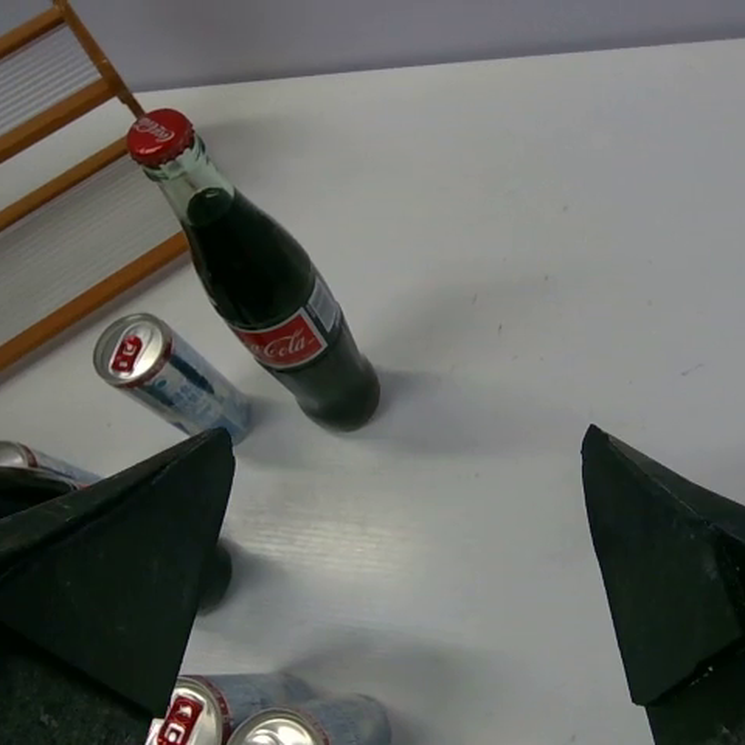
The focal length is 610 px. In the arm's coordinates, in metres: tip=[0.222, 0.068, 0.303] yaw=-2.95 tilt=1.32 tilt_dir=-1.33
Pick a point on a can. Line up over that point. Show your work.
Can: pixel (142, 357)
Where the gripper would land: (499, 581)
Gap right in the picture: about -0.209 m
Gap up in the picture: about 0.123 m
Picture right, in the arm's axes = (cos(yaw), sin(yaw)) = (cos(-2.95), sin(-2.95)) = (-0.982, -0.190)
Picture up, in the arm's axes = (-sin(yaw), cos(yaw)) = (0.190, -0.982)
Move = gap right * picture right + gap up * picture up = -0.209 * (-0.982, -0.190) + 0.123 * (0.190, -0.982) = (0.229, -0.081) m
Target = tip + move = (0.222, 0.068) + (0.229, -0.081) = (0.451, -0.013) m
Length of the move = sqrt(0.229^2 + (-0.081)^2) = 0.243 m
Lined up already (within 0.02 m)? 0.243 >= 0.02, so no
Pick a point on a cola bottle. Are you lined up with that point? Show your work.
Cola bottle: pixel (263, 283)
Where the gripper would land: (499, 581)
Gap right in the picture: about -0.100 m
Gap up in the picture: about 0.126 m
Picture right, in the arm's axes = (cos(yaw), sin(yaw)) = (cos(-2.95), sin(-2.95)) = (-0.982, -0.190)
Picture up, in the arm's axes = (-sin(yaw), cos(yaw)) = (0.190, -0.982)
Move = gap right * picture right + gap up * picture up = -0.100 * (-0.982, -0.190) + 0.126 * (0.190, -0.982) = (0.122, -0.105) m
Target = tip + move = (0.222, 0.068) + (0.122, -0.105) = (0.344, -0.037) m
Length of the move = sqrt(0.122^2 + (-0.105)^2) = 0.161 m
Lined up (within 0.02 m)? 0.161 >= 0.02, so no
